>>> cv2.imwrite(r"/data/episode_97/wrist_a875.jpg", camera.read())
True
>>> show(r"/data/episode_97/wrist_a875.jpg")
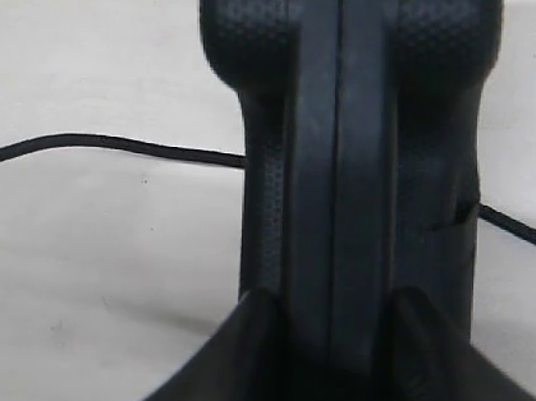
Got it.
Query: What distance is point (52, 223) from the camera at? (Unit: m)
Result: 0.382 metres
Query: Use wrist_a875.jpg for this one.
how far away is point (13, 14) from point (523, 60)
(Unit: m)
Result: 0.300 metres
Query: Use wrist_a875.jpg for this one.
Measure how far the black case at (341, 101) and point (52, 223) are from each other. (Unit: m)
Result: 0.305 metres
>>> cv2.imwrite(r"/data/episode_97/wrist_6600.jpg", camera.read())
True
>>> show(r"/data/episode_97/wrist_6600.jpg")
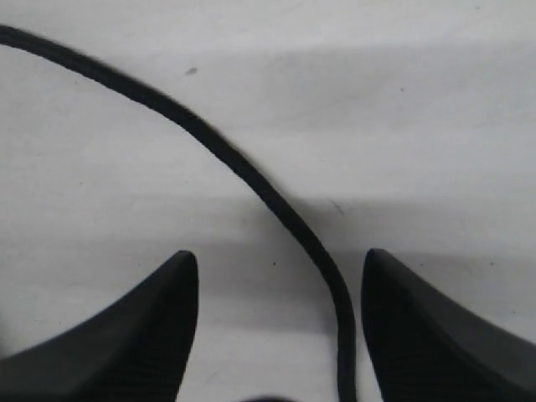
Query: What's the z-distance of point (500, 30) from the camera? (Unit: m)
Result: 0.140 metres
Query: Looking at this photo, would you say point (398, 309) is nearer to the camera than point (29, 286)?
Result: yes
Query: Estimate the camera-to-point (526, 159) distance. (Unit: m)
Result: 0.147 metres
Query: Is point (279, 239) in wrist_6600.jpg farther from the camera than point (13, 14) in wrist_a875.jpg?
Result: no
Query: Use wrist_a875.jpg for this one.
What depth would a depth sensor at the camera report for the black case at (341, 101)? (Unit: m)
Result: 0.113 metres
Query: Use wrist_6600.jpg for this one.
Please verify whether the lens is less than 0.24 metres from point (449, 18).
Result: yes
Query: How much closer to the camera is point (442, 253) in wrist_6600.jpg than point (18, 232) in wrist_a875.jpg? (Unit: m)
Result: 0.231 metres
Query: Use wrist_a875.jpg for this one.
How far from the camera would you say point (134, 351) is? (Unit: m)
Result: 0.360 metres
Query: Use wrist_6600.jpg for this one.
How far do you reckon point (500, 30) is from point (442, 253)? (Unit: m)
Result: 0.081 metres
